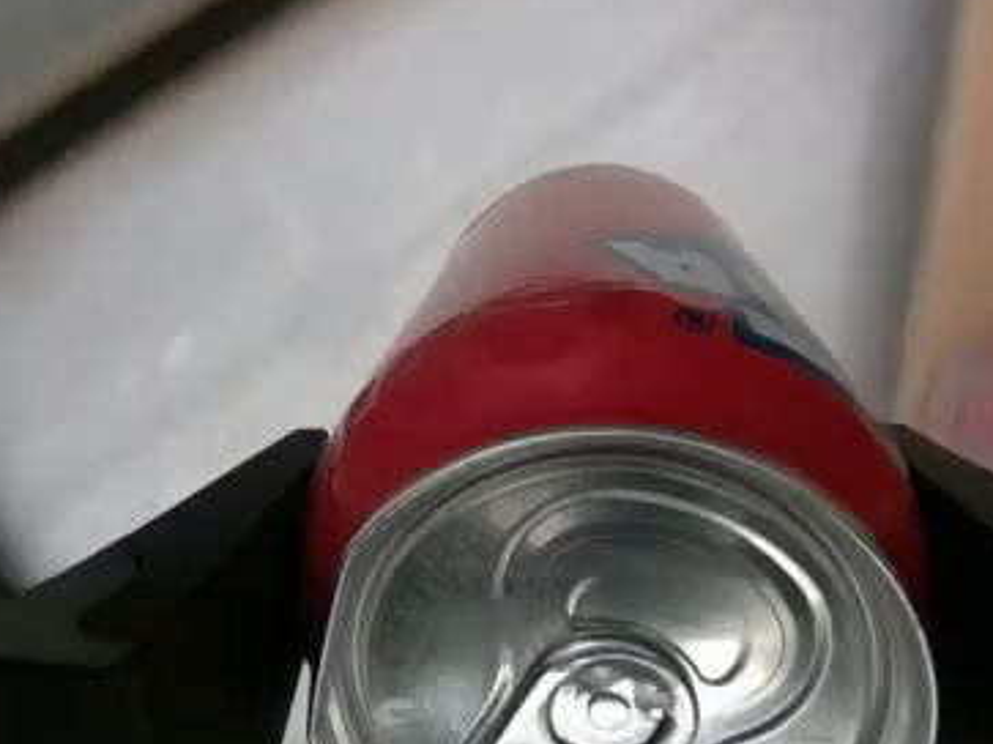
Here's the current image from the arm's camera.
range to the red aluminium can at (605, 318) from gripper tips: 34 mm
